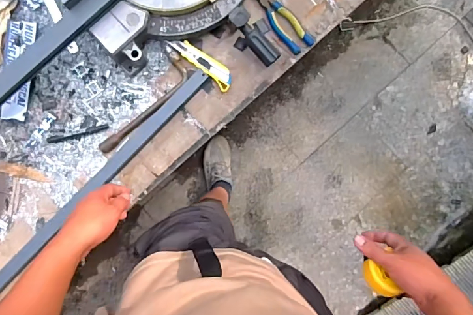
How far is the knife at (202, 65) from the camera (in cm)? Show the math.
Opposite edges: (170, 41), (227, 91)
Real span across the view ~ 16.0 cm
Span in pixels = sqrt((227 - 170)**2 + (91 - 41)**2) = 76 px
Focal length ~ 370 px
Distance = focal length * real span / span in pixels = 370 * 16.0 / 76 = 77.9 cm
